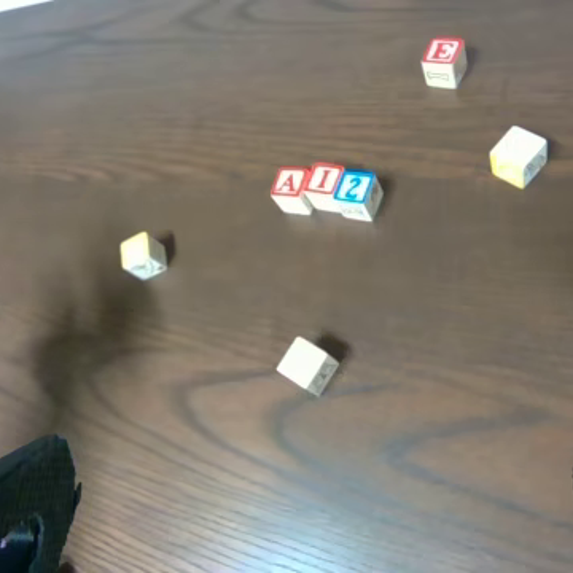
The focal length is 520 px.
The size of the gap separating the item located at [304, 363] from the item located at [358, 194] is 0.118 metres.
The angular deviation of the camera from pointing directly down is 34 degrees.
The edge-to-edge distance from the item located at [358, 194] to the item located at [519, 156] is 0.090 metres.
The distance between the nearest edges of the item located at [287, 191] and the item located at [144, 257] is 0.127 metres.
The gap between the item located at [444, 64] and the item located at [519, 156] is 0.089 metres.
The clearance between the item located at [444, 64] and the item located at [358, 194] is 0.115 metres.
